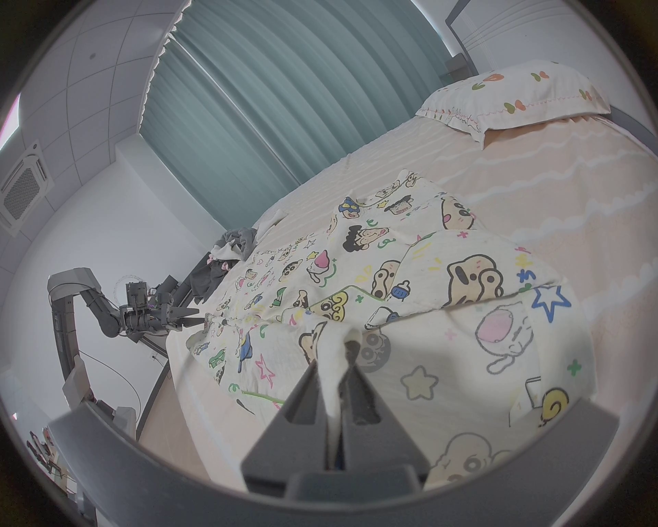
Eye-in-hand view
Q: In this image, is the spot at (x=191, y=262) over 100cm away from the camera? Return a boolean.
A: True
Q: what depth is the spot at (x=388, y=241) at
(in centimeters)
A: Approximately 19.0cm
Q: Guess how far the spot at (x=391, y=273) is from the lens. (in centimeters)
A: Approximately 15.8cm
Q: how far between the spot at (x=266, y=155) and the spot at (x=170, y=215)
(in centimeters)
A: Approximately 176.1cm
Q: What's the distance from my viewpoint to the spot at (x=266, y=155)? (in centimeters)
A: Approximately 150.7cm
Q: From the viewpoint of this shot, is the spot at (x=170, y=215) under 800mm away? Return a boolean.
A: False
